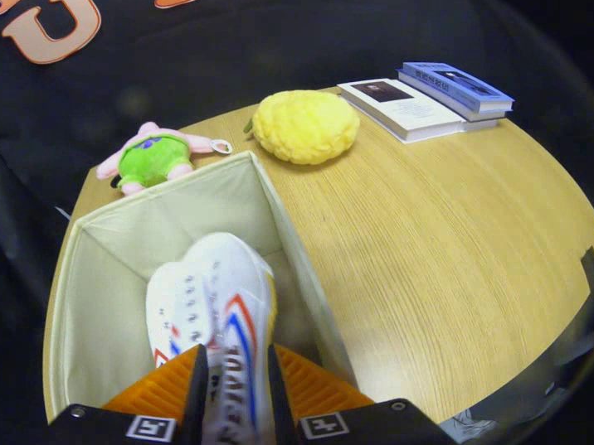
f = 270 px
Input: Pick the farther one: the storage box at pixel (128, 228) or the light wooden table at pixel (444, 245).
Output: the light wooden table
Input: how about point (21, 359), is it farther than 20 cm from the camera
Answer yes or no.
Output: yes
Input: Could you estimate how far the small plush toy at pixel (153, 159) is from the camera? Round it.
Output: 38 cm
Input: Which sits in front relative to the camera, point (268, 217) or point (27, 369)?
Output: point (268, 217)
